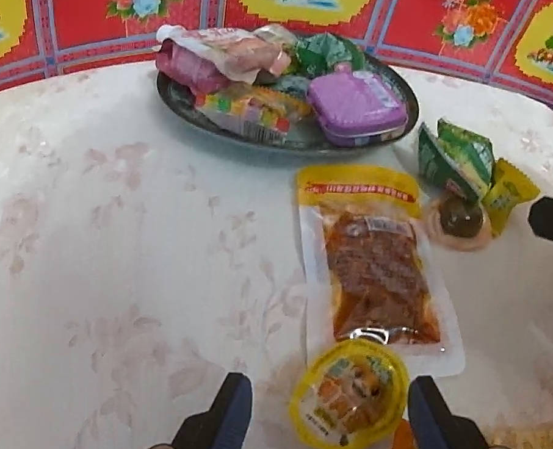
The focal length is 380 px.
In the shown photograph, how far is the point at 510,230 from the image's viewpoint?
0.199 meters

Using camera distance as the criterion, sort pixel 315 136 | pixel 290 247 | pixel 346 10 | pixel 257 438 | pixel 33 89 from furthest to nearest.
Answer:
pixel 346 10, pixel 33 89, pixel 315 136, pixel 290 247, pixel 257 438

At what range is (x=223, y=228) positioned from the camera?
0.174 metres

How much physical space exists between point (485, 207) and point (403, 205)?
55 mm

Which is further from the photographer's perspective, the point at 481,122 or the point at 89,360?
the point at 481,122

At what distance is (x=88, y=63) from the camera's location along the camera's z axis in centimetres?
28.6

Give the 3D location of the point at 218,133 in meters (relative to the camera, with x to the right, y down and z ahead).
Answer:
(-0.030, -0.047, 0.186)

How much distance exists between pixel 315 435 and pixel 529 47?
1.437ft

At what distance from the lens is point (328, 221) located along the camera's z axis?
0.576 ft

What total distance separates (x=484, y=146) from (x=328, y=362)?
0.512 feet

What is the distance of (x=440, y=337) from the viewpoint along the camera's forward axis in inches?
5.67

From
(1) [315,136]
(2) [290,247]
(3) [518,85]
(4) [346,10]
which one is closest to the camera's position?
(2) [290,247]

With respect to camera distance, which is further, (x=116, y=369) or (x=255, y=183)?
(x=255, y=183)

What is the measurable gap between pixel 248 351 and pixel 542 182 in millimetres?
254

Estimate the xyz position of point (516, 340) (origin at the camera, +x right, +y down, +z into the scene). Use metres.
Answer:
(0.117, 0.054, 0.150)

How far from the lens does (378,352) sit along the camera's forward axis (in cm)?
12.4

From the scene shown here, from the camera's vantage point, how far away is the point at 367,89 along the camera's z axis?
20.6 centimetres

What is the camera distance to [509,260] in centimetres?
18.3

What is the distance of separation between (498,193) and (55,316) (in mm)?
236

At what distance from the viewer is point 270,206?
0.609ft

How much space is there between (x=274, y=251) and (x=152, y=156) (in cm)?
9.2

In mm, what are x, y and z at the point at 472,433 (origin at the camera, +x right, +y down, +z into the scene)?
(46, 49, 70)

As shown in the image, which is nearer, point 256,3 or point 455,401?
point 455,401
